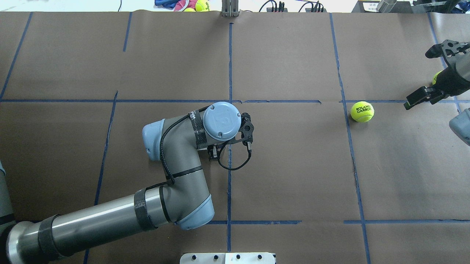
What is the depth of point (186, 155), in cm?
49.8
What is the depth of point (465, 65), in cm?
59.5
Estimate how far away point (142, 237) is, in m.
0.738
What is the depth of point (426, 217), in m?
0.767
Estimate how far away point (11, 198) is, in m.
0.766
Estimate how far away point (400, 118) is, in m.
0.879
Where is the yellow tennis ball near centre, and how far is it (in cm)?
(361, 111), 82.3 cm
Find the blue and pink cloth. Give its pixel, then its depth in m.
(178, 4), 1.166 m
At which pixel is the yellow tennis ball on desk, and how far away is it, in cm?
(200, 5), 111.6 cm
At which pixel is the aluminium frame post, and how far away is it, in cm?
(230, 8), 99.2 cm
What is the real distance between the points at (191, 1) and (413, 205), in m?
1.159
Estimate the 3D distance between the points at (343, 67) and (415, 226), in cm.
56.6
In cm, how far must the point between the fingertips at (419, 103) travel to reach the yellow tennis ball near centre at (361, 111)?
16.2
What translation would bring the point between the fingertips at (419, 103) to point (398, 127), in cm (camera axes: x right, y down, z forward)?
-0.7, 6.9, 8.5
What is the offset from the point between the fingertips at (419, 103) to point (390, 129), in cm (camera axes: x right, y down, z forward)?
-3.7, 7.6, 8.3
